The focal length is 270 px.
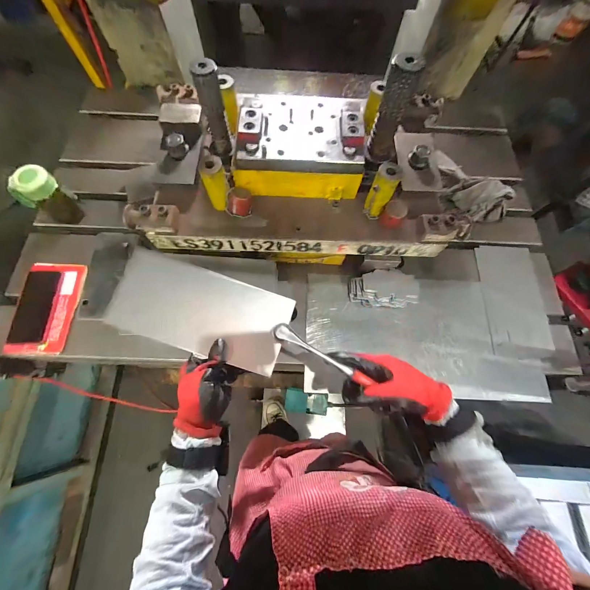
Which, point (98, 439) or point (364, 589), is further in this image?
point (98, 439)

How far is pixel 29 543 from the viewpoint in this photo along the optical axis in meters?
1.012

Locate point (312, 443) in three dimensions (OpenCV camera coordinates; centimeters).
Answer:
(3.2, 27.7, 50.5)

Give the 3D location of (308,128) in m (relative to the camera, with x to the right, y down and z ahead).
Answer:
(0.024, -0.303, 0.494)

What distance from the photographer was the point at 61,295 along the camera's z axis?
589 mm

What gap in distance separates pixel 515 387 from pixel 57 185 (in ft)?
3.495

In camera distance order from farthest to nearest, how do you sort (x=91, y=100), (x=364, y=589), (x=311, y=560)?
(x=91, y=100) > (x=364, y=589) > (x=311, y=560)

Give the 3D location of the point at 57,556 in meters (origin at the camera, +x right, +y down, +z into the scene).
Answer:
(-0.975, 1.076, 1.113)

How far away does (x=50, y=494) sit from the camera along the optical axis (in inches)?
43.29

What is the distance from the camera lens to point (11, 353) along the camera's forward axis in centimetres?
54.6

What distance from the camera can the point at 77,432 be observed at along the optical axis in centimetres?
121.5

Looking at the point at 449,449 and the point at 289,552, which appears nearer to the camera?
the point at 289,552

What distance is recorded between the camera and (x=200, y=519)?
32.5cm

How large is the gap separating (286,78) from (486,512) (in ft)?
4.926

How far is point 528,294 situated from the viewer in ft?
2.094

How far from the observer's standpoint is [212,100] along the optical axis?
438 millimetres

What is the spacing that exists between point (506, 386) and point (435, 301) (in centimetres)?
22.0

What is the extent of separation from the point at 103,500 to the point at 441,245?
1822 millimetres

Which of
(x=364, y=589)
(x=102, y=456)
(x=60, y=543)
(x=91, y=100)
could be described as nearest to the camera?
(x=364, y=589)

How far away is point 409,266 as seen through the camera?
0.643 metres

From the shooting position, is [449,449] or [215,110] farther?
[215,110]

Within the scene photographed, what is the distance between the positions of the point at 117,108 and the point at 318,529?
1.388 meters

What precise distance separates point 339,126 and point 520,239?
637 millimetres
